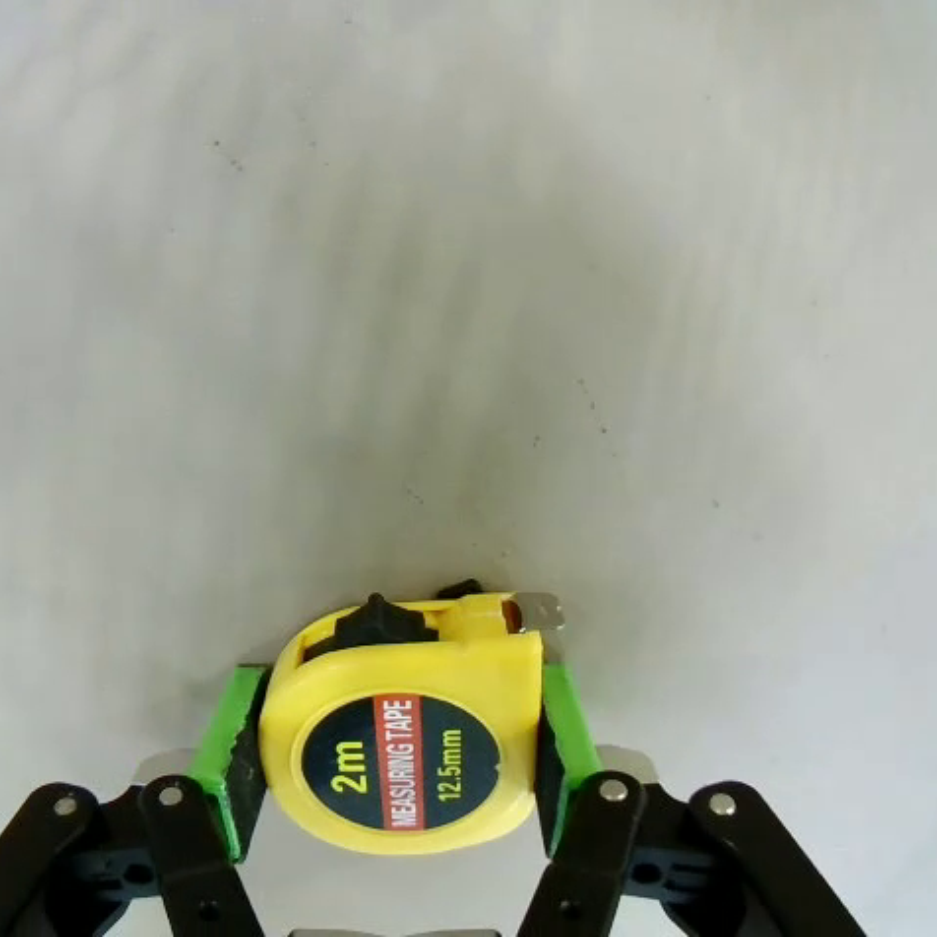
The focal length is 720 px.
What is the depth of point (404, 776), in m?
0.124
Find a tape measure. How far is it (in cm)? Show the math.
Position in the image: (402, 705)
Endpoints: (260, 723), (538, 723)
Span in pixels = 538 − 260 = 278 px
Real span ≈ 5.0 cm
Depth = focal length × real span / span in pixels = 720 × 5.0 / 278 = 12.9 cm
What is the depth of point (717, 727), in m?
0.160
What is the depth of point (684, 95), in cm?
10.5
